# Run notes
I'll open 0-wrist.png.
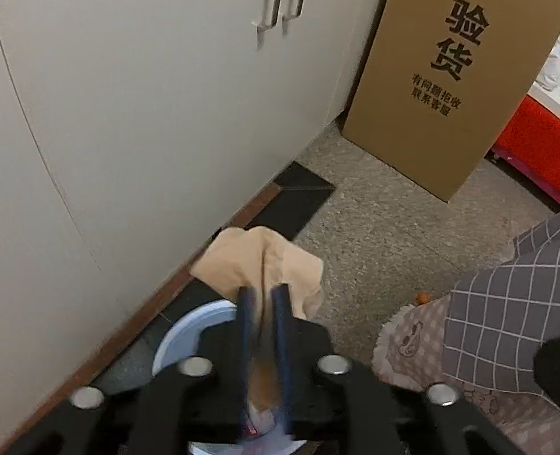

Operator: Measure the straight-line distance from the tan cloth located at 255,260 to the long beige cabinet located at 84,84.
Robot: approximately 26.6 cm
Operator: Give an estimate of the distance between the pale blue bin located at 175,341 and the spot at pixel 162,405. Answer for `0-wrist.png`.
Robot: approximately 44.9 cm
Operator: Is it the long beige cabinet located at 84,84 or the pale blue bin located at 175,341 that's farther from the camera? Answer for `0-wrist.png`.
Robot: the pale blue bin
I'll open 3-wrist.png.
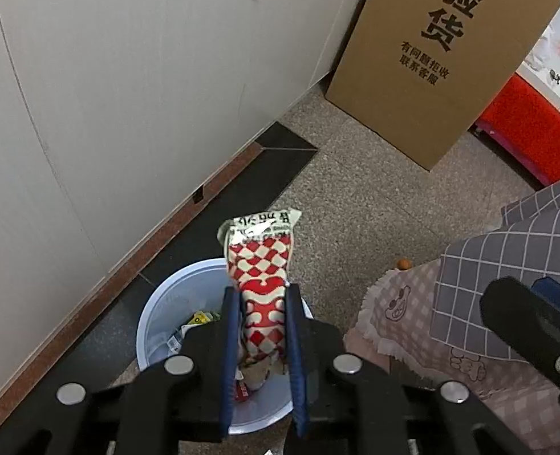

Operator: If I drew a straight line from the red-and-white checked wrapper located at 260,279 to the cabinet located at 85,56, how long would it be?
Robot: approximately 28.5 cm
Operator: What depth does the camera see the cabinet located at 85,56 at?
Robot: approximately 26.3 cm
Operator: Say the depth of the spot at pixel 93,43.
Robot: approximately 26.0 cm
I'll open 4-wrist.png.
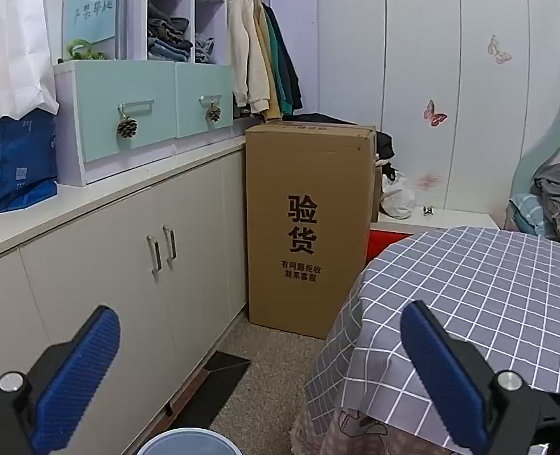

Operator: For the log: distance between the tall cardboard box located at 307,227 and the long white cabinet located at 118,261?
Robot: approximately 71.5 cm
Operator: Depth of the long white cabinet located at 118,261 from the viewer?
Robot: approximately 71.9 cm
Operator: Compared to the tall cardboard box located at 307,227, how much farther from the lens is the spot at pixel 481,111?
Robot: approximately 25.7 cm
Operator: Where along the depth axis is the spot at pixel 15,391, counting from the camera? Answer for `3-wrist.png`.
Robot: approximately 50.0 cm
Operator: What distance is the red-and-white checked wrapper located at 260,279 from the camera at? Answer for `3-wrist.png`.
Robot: approximately 12.4 cm
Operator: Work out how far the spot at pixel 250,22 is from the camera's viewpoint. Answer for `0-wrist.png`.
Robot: approximately 42.7 cm
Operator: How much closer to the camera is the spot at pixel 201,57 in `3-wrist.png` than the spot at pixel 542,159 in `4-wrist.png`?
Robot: 102.4 cm
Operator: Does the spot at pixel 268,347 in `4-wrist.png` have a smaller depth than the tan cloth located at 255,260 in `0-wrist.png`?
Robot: no
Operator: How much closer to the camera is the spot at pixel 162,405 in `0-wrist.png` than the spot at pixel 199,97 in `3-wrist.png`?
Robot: 44.3 cm
